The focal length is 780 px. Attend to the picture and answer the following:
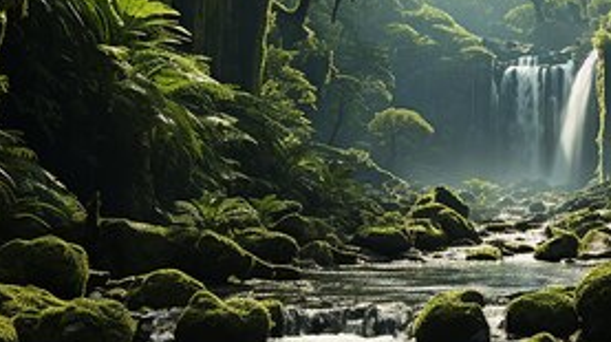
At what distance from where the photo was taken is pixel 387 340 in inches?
418

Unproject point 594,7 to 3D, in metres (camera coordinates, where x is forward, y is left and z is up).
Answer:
(58.19, -22.15, 12.61)

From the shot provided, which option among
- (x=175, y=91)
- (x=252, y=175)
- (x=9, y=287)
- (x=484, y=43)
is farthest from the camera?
(x=484, y=43)

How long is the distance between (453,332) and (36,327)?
4.73 m

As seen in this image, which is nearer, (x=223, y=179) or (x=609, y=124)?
(x=223, y=179)

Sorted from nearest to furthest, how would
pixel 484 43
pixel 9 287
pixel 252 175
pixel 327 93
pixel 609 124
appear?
1. pixel 9 287
2. pixel 252 175
3. pixel 609 124
4. pixel 327 93
5. pixel 484 43

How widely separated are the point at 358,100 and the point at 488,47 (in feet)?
73.8

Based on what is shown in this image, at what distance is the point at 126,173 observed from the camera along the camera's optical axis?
16864 millimetres

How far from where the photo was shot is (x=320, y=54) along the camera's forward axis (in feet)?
143

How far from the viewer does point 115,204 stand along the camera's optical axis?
16.6 metres

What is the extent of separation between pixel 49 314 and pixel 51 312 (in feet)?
0.11

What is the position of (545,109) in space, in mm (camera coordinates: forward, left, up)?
(51479, -16262, 4231)

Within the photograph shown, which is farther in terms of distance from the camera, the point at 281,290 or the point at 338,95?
the point at 338,95

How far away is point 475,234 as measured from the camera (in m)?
26.2

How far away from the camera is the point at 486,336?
378 inches

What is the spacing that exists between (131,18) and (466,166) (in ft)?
142

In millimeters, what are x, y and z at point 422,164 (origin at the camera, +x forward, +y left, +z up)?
(58672, -8879, 499)

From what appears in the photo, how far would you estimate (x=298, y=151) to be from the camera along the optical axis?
1091 inches

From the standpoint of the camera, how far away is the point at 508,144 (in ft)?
178

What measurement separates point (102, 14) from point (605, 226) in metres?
15.8

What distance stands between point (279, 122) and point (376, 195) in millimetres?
12756

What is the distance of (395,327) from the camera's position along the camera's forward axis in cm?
1117

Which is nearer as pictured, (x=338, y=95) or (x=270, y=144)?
(x=270, y=144)
